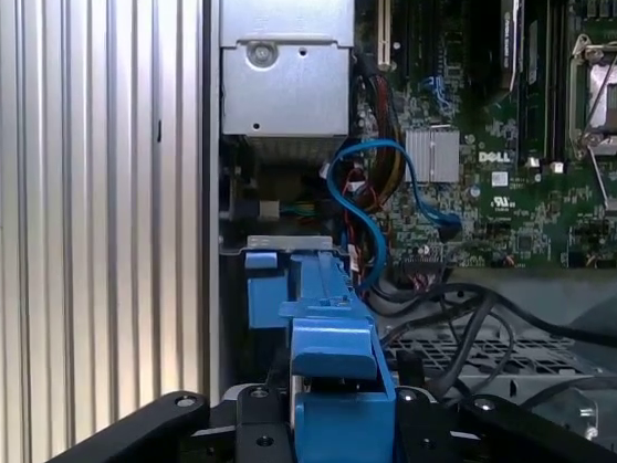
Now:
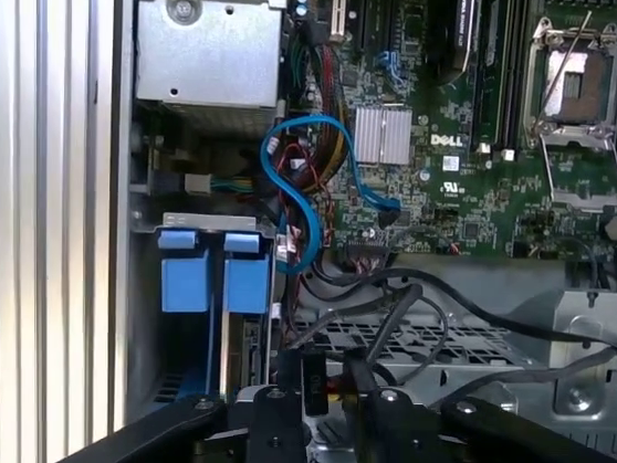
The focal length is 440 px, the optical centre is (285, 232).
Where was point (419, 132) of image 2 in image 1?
[467, 150]
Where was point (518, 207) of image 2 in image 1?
[570, 217]
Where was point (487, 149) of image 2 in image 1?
[535, 163]
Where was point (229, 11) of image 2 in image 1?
[302, 52]
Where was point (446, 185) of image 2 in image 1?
[496, 199]
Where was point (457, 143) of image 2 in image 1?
[504, 159]
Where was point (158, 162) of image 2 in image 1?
[236, 191]
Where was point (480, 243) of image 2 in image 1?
[534, 255]
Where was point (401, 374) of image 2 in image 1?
[472, 384]
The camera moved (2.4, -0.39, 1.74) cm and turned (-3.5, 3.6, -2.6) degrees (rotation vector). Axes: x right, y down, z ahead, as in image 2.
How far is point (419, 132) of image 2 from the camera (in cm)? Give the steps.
Same point in image 1: (467, 150)
Lens distortion: small
With the camera's turn undone = (467, 150) rotated by (3.5, -3.6, 2.6) degrees = (442, 132)
Disparity in x = 442 − 419 = 23 px
Pixels from centre = 442 − 285 = 157 px
Depth = (focal length × move right − pixels from centre × move ahead) ÷ disparity = (440 × 2.4 − 157 × 1.74) ÷ 23 = (1056 − 273.18) ÷ 23 = 782.82 ÷ 23 = 34.0 cm
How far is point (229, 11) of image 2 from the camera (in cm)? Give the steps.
Same point in image 1: (302, 52)
Lens distortion: small
With the camera's turn undone = (302, 52) rotated by (3.5, -3.6, 2.6) degrees = (283, 20)
Disparity in x = 283 − 229 = 54 px
Pixels from centre = 283 − 285 = -2 px
Depth = (focal length × move right − pixels from centre × move ahead) ÷ disparity = (440 × 2.4 − (-2) × 1.74) ÷ 54 = (1056 − (-3.48)) ÷ 54 = 1059.48 ÷ 54 = 19.6 cm
